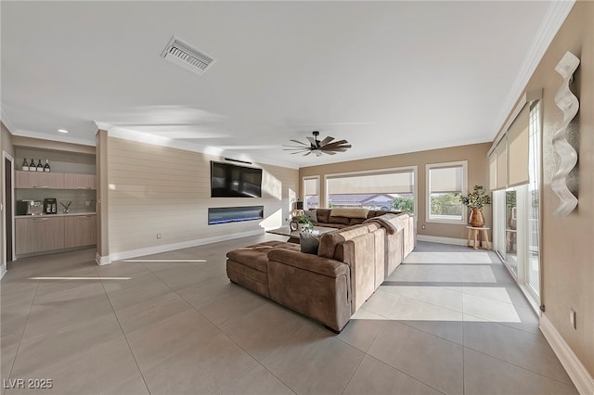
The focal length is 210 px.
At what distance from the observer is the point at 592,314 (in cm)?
127

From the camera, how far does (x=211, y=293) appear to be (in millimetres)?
2729

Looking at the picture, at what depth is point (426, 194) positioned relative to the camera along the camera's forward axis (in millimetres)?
5738

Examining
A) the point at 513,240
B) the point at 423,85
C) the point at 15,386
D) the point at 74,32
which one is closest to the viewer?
the point at 15,386

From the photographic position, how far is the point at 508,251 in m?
3.65

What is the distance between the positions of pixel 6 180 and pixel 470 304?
7.75m

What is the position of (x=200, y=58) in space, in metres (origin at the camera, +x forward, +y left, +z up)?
(2.12, 0.97, 1.40)

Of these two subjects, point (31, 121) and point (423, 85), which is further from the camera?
point (31, 121)

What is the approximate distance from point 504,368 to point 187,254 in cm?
491

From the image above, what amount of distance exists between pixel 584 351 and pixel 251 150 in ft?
20.7

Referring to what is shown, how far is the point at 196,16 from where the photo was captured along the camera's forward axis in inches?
63.9

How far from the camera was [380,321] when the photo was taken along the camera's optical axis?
2.10 metres

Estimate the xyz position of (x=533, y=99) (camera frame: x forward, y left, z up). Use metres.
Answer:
(2.01, -2.26, 0.94)

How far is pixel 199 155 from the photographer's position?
5523mm

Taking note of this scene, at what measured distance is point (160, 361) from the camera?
5.27ft

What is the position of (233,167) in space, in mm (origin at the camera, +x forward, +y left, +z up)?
(6262, 1893, 898)

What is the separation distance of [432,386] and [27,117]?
20.7ft

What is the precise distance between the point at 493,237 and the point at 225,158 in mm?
6926

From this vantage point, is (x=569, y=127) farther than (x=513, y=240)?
No

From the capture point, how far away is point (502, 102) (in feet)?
10.3

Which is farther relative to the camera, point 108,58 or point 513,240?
point 513,240

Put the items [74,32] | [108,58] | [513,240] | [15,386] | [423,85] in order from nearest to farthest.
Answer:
[15,386]
[74,32]
[108,58]
[423,85]
[513,240]

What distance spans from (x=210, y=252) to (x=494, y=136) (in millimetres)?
6705
